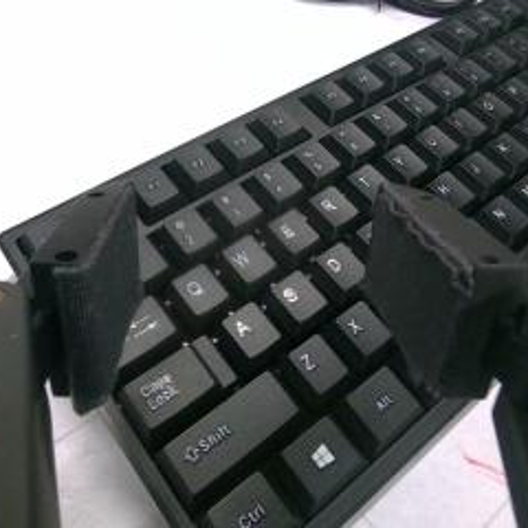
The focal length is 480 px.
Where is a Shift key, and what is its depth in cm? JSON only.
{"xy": [214, 454], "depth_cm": 12.2}
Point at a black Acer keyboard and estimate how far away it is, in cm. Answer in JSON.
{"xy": [511, 111], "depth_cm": 19.8}
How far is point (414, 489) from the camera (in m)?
0.139
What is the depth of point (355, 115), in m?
0.196
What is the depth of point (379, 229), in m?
0.105
